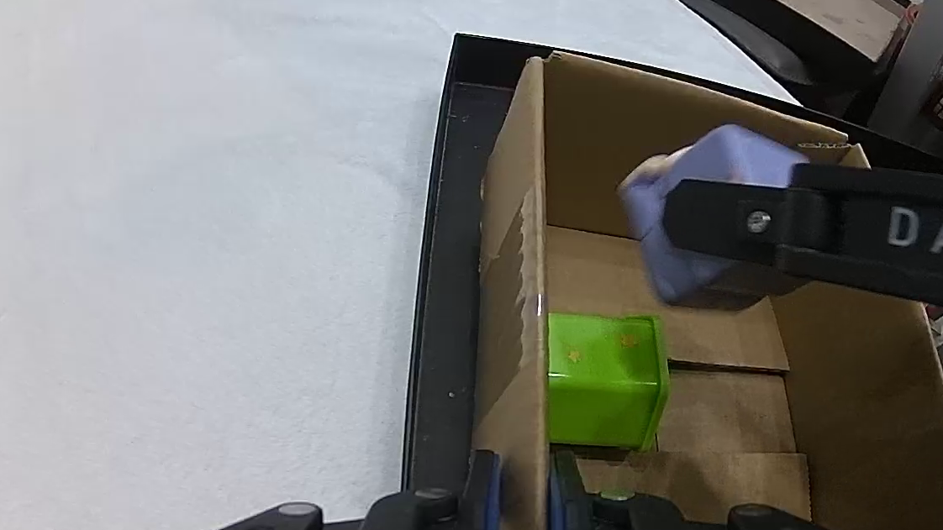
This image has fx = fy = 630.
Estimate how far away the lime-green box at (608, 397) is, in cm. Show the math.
Actual span ~ 4.8 cm
Edges: (608, 317), (608, 446)
Span in pixels = 446 - 317 = 129 px
Depth = focal length * actual span / span in pixels = 630 * 4.8 / 129 = 23.4 cm
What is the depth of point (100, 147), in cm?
27.8
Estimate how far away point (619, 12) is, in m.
0.450
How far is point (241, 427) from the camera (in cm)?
22.5
